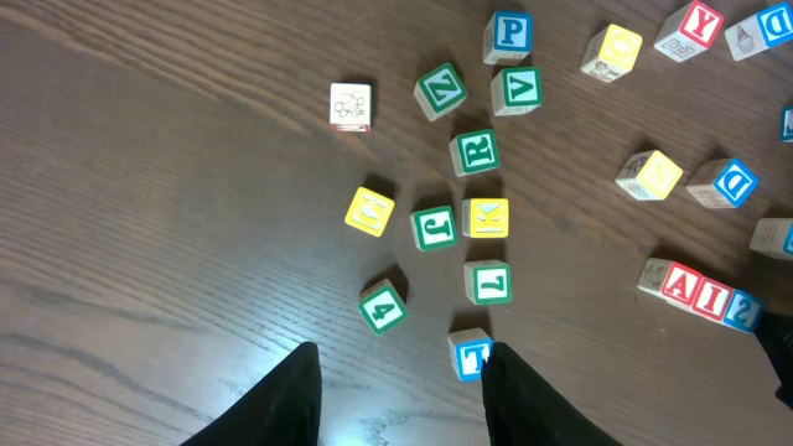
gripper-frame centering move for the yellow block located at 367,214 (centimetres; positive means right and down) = -2, +6
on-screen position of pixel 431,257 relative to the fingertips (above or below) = above
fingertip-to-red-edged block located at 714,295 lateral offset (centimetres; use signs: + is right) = +26
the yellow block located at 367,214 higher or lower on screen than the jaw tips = higher
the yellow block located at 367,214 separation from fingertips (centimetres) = 22
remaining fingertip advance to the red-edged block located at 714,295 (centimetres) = 20
